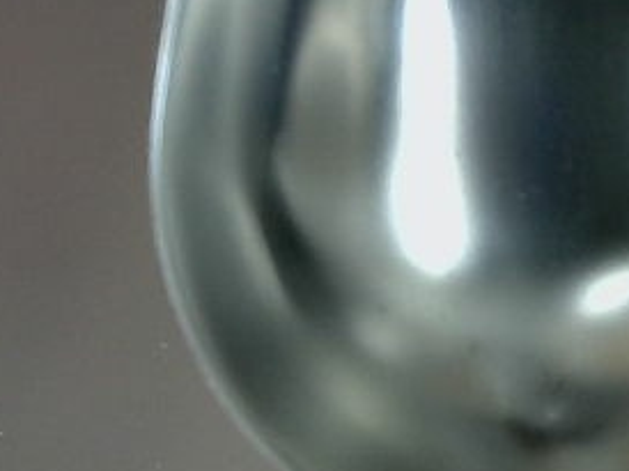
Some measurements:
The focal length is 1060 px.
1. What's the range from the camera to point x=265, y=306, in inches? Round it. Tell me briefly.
Point x=265, y=306 sits 5 inches from the camera.
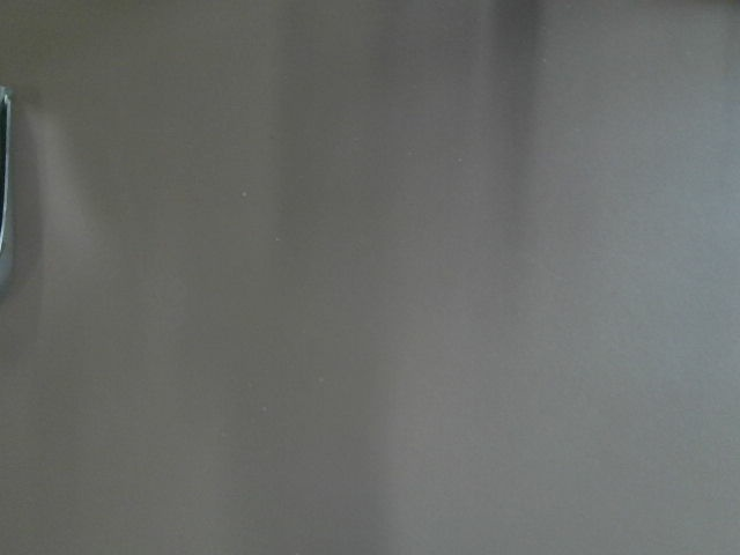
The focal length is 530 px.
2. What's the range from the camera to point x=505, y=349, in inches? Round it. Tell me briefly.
Point x=505, y=349 sits 11 inches from the camera.
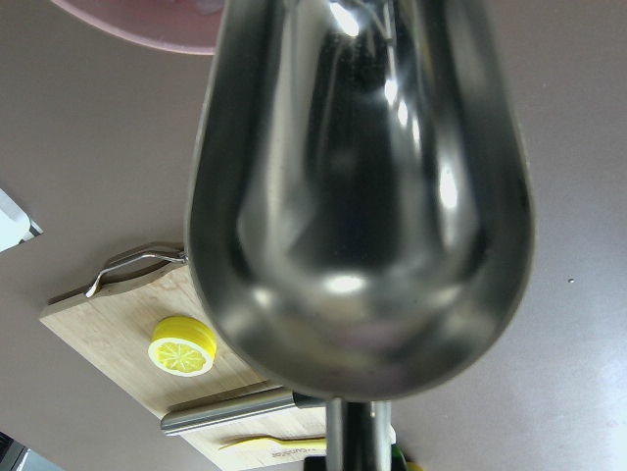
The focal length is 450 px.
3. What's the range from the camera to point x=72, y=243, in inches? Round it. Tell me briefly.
Point x=72, y=243 sits 15 inches from the camera.
